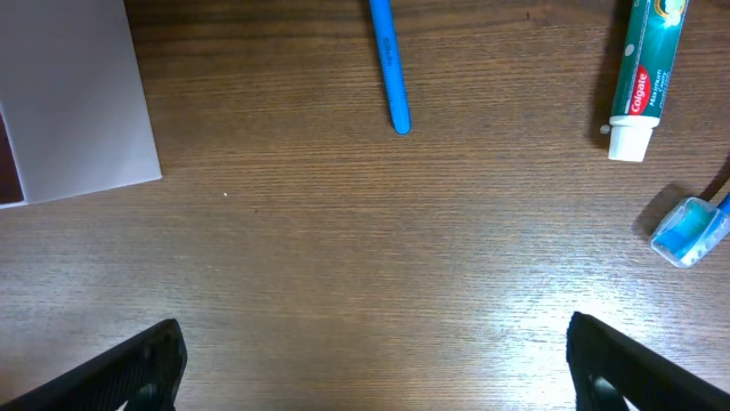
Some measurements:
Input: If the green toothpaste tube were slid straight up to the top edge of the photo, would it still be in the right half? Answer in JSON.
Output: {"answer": "yes"}
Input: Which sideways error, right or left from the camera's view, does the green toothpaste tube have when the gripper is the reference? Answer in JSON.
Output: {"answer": "right"}
